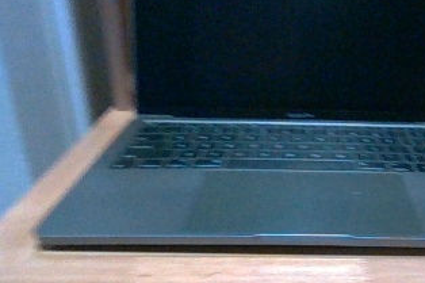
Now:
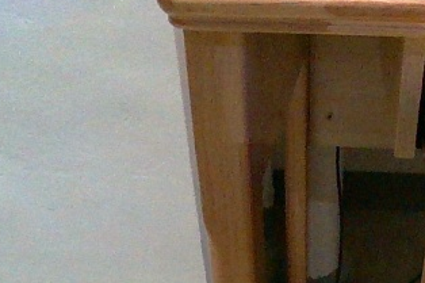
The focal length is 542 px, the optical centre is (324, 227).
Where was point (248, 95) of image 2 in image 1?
out of view
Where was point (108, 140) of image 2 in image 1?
out of view
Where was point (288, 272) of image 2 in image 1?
out of view
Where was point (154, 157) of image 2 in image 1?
out of view
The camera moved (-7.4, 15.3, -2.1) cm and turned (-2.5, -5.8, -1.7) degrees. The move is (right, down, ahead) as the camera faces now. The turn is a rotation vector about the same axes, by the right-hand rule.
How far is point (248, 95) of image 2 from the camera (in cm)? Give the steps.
In image 1: out of view, so can't triangulate
Estimated depth ≈ 35.2 cm
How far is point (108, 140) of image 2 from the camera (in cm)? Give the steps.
In image 1: out of view, so can't triangulate
Estimated depth ≈ 67.5 cm
